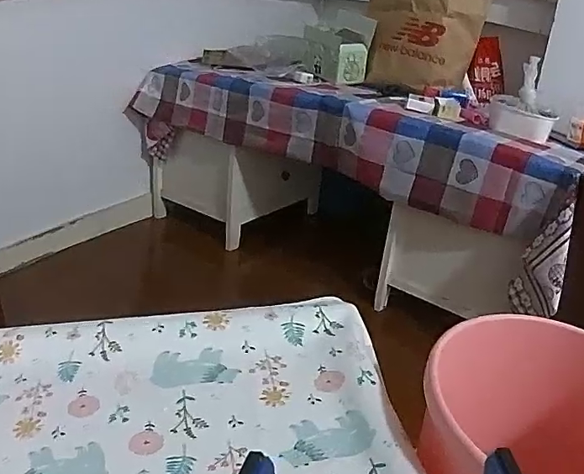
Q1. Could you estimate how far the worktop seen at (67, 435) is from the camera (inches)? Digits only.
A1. 11.9

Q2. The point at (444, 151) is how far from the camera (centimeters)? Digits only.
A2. 107.7

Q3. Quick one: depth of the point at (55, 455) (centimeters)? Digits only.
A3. 28.7

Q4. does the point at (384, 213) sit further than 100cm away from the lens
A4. Yes

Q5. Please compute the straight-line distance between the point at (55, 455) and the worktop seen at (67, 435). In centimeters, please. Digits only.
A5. 1.9

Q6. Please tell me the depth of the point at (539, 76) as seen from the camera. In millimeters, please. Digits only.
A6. 1427

